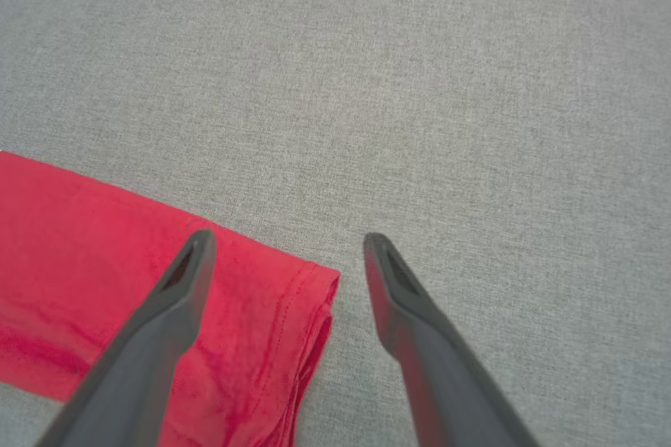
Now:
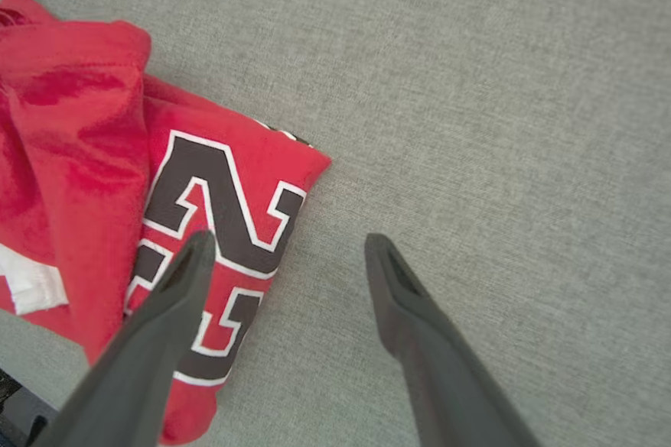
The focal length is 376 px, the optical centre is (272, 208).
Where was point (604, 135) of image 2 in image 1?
[341, 133]
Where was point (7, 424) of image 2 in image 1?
out of view
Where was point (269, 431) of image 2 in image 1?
hidden
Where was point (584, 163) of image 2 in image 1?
[331, 152]
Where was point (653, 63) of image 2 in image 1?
[363, 87]
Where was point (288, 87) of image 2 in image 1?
[132, 135]
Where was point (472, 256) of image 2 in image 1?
[269, 227]
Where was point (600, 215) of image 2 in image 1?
[348, 183]
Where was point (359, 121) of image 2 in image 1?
[183, 150]
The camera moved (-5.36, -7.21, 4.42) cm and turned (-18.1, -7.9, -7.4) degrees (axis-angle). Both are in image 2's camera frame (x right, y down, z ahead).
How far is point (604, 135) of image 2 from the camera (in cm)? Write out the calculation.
In image 1: (341, 133)
Lens distortion: too large to triangulate
Estimated depth ≈ 14.4 cm
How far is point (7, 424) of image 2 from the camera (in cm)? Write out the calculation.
In image 1: out of view, so can't triangulate
Estimated depth ≈ 51.3 cm
